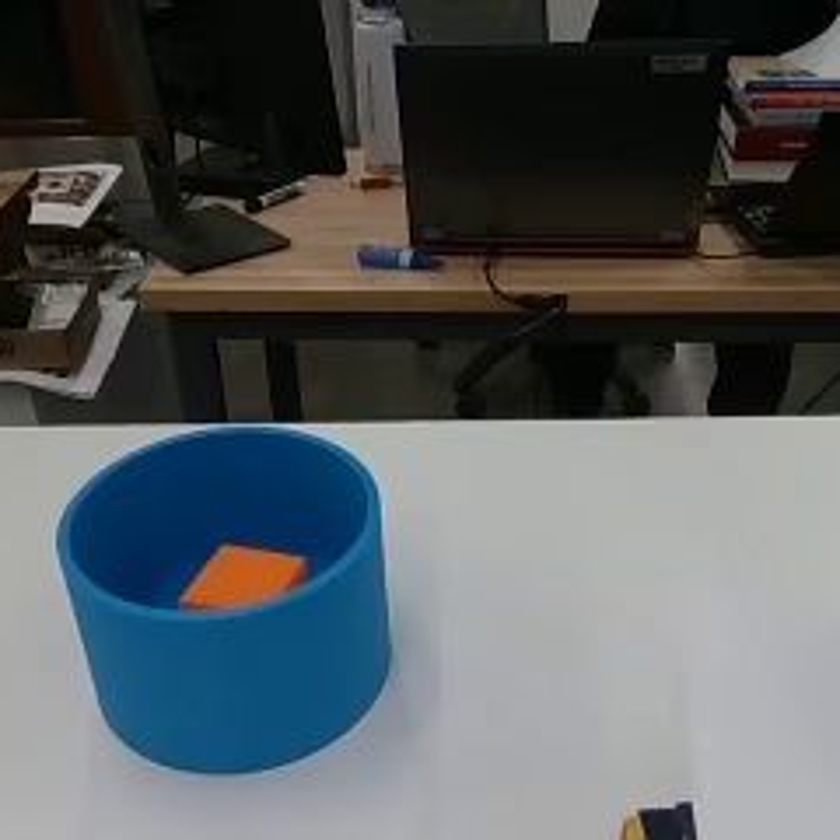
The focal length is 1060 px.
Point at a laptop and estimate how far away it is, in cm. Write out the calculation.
Location: (544, 148)
Opposite edges: (404, 148), (712, 148)
Span in the image = 712 - 404 = 308 px
True span ≈ 36.1 cm
Depth = focal length × true span / span in the image = 1060 × 36.1 / 308 = 124.2 cm
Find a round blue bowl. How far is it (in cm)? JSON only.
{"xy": [246, 691], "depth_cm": 50.7}
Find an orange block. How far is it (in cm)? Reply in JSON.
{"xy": [239, 575], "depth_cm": 56.7}
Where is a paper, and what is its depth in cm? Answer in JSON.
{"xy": [82, 386], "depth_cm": 158.8}
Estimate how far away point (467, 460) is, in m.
0.76
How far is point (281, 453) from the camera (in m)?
0.62
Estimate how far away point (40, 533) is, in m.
0.71
